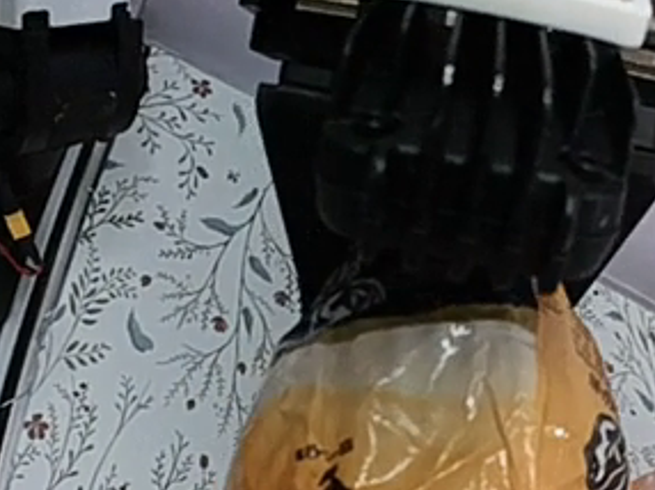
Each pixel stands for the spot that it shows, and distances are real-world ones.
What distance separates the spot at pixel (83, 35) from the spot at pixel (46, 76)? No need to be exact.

about 3 cm

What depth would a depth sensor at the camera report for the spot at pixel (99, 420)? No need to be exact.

about 44 cm

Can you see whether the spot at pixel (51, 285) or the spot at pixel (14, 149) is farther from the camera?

the spot at pixel (51, 285)

